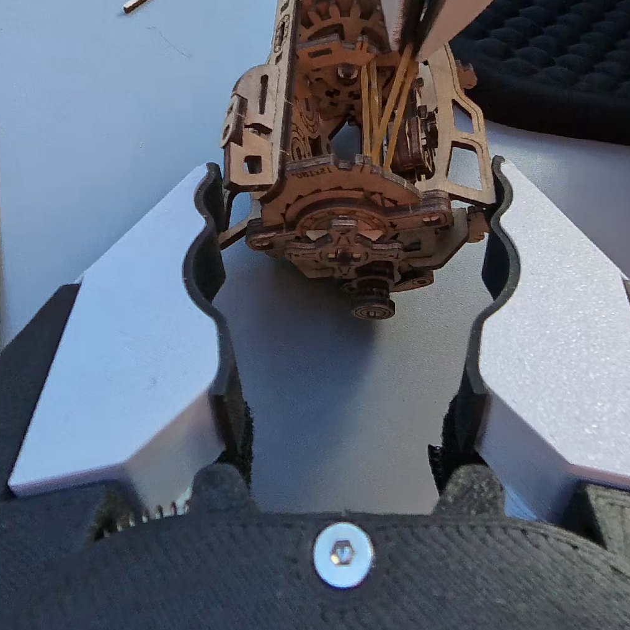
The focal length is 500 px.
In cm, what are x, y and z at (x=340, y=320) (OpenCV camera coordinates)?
(1.0, -0.1, 17.3)

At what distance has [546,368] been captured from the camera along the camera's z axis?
0.074 metres

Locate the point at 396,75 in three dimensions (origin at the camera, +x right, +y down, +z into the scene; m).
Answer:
(0.022, -0.064, 0.120)

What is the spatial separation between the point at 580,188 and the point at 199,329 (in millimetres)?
197

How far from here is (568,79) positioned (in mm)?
205

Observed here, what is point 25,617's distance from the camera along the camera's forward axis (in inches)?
2.21

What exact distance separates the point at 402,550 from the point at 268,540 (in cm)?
1.4

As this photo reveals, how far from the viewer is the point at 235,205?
0.181 meters

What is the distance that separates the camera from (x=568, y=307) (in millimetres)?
82

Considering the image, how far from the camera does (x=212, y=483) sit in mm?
66

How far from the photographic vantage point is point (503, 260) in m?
0.095

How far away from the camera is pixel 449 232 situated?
0.418 feet

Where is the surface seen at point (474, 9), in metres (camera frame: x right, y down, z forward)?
(0.040, -0.075, 0.106)

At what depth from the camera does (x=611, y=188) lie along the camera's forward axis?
213mm
